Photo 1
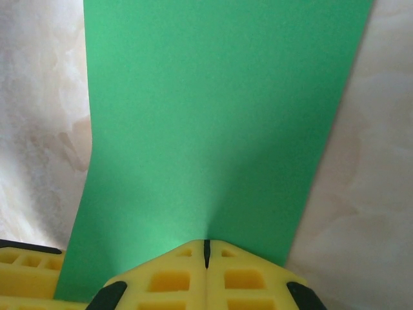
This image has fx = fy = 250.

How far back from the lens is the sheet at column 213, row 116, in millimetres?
Roughly 79 mm.

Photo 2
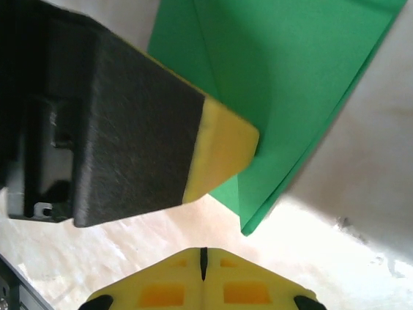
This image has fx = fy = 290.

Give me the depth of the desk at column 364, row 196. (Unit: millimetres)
Roughly 103 mm.

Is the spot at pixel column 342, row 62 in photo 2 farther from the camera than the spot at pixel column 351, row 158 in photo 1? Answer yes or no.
Yes.

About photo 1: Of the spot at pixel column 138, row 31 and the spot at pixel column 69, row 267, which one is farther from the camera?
The spot at pixel column 69, row 267.

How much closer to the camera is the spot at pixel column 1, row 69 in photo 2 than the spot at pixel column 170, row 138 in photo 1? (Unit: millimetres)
27 mm.

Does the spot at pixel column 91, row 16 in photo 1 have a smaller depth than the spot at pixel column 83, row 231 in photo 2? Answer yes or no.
Yes.

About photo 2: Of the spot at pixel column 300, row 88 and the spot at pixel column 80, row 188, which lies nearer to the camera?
The spot at pixel column 80, row 188.

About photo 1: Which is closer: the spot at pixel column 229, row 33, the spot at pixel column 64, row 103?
The spot at pixel column 229, row 33.

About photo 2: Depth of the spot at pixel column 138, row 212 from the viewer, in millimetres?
Roughly 91 mm.

